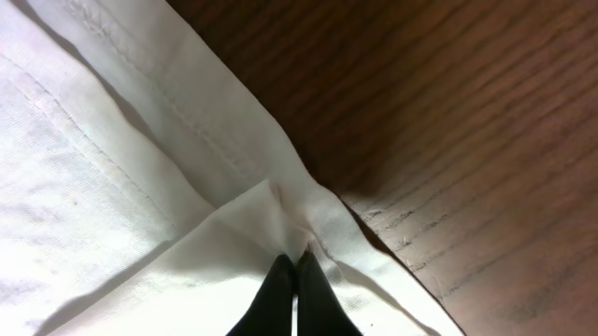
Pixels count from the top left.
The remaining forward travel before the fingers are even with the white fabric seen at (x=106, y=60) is 13 mm.
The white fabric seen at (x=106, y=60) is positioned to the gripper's left.
